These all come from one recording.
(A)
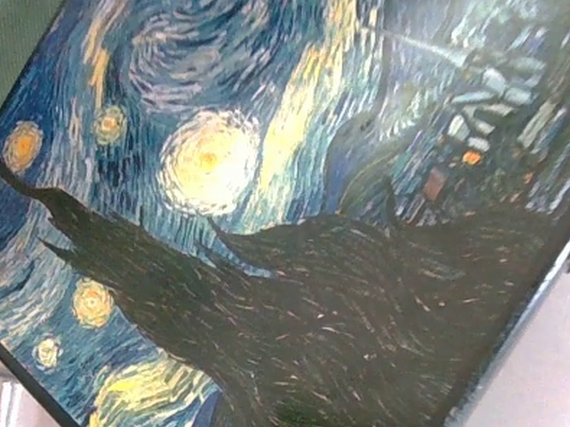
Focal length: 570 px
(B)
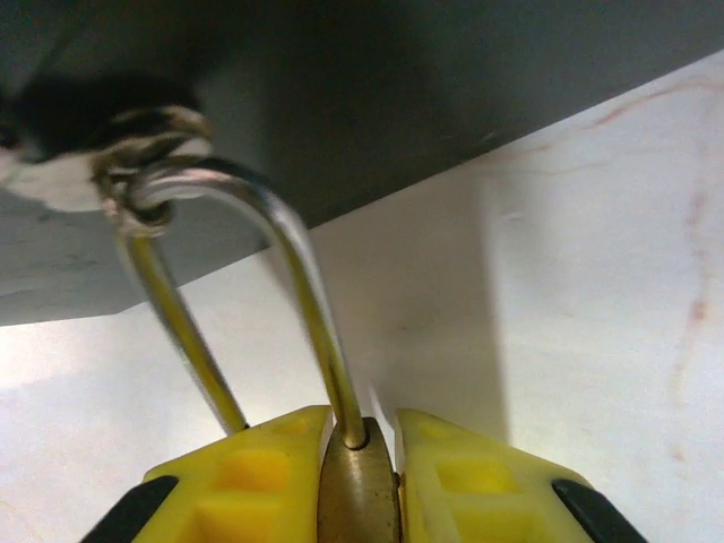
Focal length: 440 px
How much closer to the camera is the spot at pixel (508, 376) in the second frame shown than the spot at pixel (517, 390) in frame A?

10.8 cm.

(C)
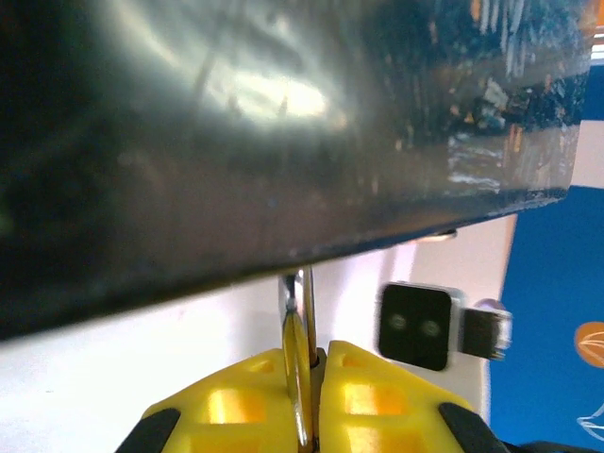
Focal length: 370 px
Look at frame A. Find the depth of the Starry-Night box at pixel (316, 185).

Approx. 14.5 cm.

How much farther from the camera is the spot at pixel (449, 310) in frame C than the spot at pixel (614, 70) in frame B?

12.1 cm.

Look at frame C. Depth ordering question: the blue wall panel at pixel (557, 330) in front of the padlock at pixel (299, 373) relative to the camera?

No.

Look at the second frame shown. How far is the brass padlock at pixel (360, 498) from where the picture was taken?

Approx. 7.5 cm.

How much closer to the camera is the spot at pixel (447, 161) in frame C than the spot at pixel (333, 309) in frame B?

3.4 cm.

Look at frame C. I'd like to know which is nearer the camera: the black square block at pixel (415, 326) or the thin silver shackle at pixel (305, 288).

The thin silver shackle.

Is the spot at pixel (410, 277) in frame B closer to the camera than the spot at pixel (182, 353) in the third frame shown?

Yes.

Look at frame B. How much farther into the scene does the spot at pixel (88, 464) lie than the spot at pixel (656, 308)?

Approx. 10.2 cm.

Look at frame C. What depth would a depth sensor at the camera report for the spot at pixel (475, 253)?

Approx. 60.6 cm.

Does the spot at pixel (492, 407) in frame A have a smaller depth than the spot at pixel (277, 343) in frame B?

No.

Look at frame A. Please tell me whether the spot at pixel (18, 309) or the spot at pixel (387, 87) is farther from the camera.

The spot at pixel (18, 309).

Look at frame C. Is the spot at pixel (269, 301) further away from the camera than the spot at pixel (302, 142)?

Yes.

